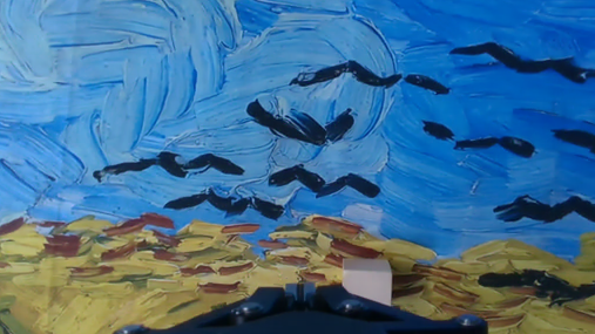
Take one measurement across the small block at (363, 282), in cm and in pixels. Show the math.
Physical size ≈ 2.9 cm
Endpoints: (343, 282), (391, 282)
Size in pixels = 391 - 343 = 48 px
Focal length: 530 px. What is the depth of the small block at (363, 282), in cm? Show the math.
Distance from the camera = focal length × physical size / size in pixels = 530 × 2.9 / 48 = 32.0 cm
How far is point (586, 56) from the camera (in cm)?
33.9
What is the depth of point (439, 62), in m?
0.345
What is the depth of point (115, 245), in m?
0.362
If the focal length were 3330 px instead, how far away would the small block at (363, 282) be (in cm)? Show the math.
Distance from the camera = focal length × physical size / size in pixels = 3330 × 2.9 / 48 = 201.2 cm
